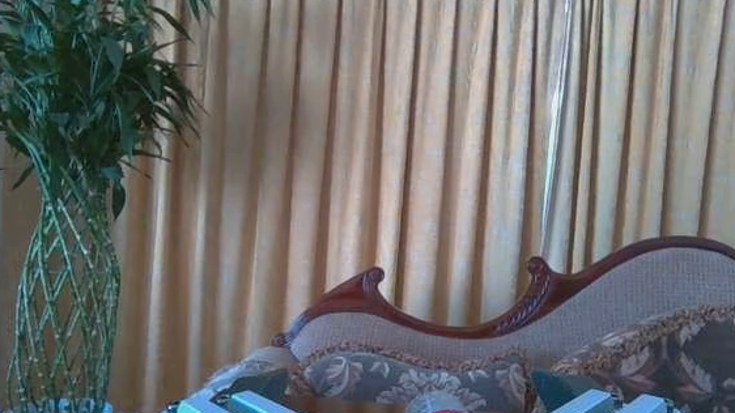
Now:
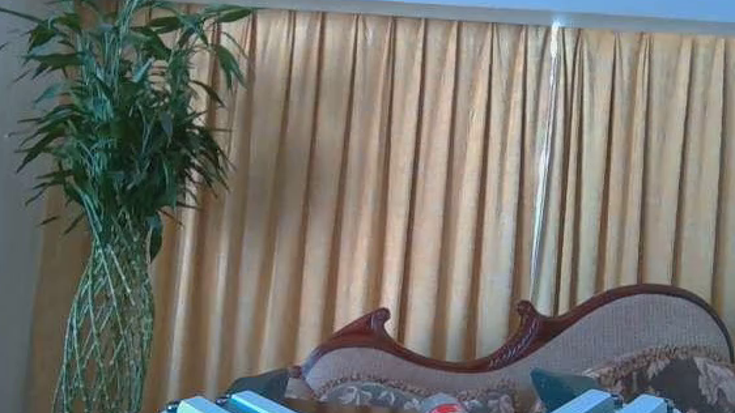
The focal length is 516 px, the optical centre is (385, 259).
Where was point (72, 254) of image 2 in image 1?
[35, 213]
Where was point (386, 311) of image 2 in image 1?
[380, 271]
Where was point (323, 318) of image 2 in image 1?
[313, 280]
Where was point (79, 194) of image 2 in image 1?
[22, 141]
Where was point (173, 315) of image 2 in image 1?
[149, 279]
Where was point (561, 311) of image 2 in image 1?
[576, 268]
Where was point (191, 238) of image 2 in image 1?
[165, 194]
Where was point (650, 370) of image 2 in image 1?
[682, 334]
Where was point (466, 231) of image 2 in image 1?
[469, 181]
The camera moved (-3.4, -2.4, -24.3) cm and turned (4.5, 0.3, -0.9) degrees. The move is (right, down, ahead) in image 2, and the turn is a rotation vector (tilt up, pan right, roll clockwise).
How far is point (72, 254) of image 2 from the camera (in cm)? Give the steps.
Match in image 1: (35, 213)
Lens distortion: small
Without the rotation = (35, 213) rotated by (-4.5, -0.3, 0.9) degrees = (33, 248)
Shift in x = 33 − 72 = -39 px
Pixels from centre = 33 − 385 = -352 px
Depth = (focal length × move right − pixels from centre × move ahead) / shift = (516 × (-3.4) − (-352) × (-24.3)) / (-39) = (-1754.4 − 8553.6) / (-39) = -10308 / (-39) = 264.3 cm
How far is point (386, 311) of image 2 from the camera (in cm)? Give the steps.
Match in image 1: (380, 271)
Lens distortion: small
Without the rotation = (380, 271) rotated by (-4.5, -0.3, 0.9) degrees = (377, 312)
Shift in x = 377 − 386 = -9 px, too small to triangulate
Depth by eye ≈ 204.3 cm
